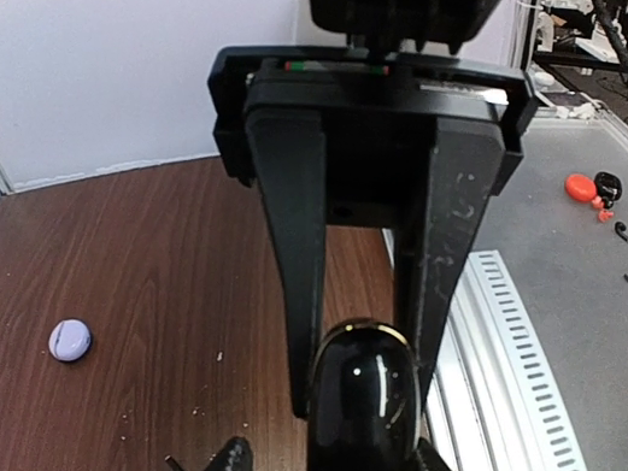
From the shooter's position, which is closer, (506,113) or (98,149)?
(506,113)

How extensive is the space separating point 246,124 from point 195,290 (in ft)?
1.186

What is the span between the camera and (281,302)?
16.41 inches

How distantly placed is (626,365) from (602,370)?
3.2 cm

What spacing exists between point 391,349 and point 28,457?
422 millimetres

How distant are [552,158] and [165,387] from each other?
0.626 meters

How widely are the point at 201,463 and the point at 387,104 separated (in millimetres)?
321

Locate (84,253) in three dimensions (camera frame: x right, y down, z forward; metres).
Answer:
(-0.314, 0.023, 0.498)

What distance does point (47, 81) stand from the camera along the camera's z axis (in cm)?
56.9

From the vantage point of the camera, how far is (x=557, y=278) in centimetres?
40.0

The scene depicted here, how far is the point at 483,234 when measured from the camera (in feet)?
1.512

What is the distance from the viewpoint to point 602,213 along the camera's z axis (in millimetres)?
454

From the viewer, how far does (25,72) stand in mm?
550

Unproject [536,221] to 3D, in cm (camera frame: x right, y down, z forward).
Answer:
(28.6, -2.0, 46.8)

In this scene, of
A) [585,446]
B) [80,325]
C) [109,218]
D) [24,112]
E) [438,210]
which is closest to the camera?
[438,210]

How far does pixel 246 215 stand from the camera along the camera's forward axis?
1.720 feet

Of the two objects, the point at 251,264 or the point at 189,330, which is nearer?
the point at 189,330

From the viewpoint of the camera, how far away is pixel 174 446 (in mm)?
310

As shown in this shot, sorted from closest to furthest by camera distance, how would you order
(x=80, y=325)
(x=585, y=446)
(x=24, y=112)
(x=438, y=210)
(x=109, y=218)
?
(x=438, y=210) < (x=585, y=446) < (x=80, y=325) < (x=109, y=218) < (x=24, y=112)

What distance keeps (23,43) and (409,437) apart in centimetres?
76.9

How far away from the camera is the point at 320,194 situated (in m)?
0.101

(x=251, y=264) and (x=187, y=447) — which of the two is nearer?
(x=187, y=447)

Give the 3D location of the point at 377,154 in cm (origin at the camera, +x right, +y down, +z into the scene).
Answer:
(1.9, -2.4, 11.8)
